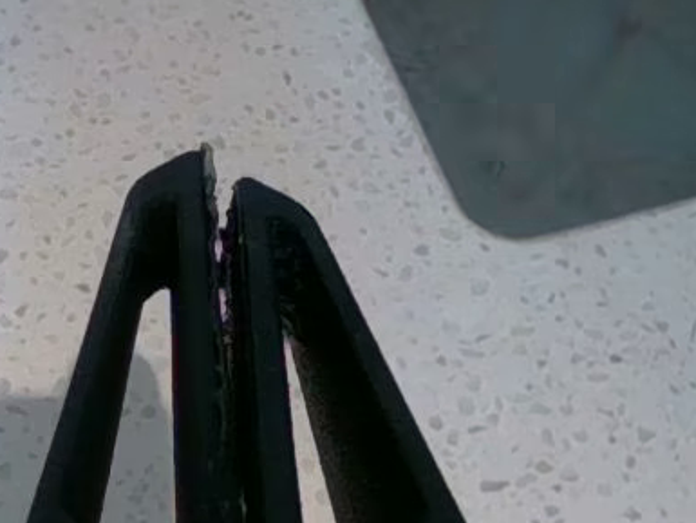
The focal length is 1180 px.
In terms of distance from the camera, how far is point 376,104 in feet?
1.126

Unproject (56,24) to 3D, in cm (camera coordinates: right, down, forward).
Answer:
(-8.7, -7.0, 33.6)

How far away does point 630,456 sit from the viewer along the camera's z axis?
1.008ft

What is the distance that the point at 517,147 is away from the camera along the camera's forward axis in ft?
1.993

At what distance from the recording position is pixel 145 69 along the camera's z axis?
13.17 inches

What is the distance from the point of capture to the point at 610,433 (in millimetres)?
309

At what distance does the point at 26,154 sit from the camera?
1.036 feet

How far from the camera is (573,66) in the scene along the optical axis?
0.635 metres

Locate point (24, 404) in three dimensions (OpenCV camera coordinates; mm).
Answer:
(-81, 36, 283)

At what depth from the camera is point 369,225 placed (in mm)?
325

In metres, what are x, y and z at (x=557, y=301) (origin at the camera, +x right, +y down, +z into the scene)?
(0.052, 0.011, 0.324)

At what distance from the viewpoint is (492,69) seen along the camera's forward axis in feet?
2.057
